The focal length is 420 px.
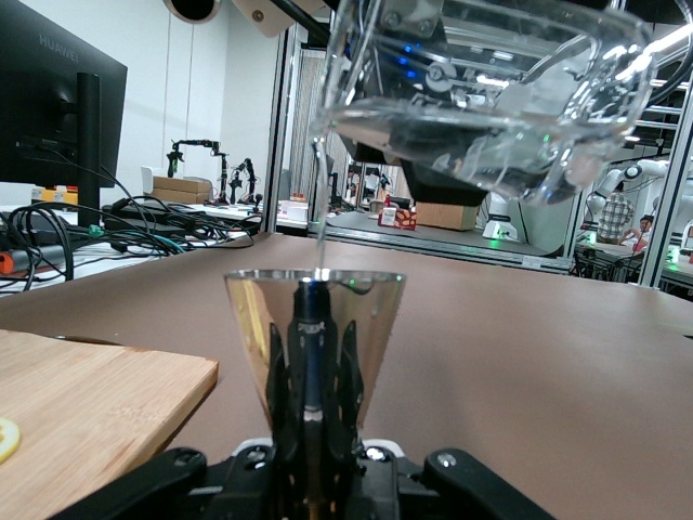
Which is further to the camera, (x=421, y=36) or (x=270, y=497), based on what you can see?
(x=421, y=36)

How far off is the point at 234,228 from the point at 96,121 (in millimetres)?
512

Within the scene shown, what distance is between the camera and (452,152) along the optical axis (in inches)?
7.07

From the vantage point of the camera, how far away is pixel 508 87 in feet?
0.578

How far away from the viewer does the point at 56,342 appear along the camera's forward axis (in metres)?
0.330

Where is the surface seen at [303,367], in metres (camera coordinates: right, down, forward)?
(-0.011, 0.024, 0.099)

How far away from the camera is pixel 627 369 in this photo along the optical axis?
49.1cm

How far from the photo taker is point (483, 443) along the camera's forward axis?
296mm

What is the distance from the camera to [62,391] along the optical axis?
0.262 m

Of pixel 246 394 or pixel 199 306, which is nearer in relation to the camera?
pixel 246 394

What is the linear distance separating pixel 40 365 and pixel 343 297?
0.293 meters

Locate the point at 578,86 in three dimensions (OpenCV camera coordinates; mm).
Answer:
(98, -76, 178)

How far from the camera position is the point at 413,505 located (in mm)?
105

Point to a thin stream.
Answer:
(321, 233)

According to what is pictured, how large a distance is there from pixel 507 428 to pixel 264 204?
111.8 cm

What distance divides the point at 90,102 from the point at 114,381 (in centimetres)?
78.1

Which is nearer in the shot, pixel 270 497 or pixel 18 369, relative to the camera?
pixel 270 497

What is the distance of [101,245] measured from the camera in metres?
0.838
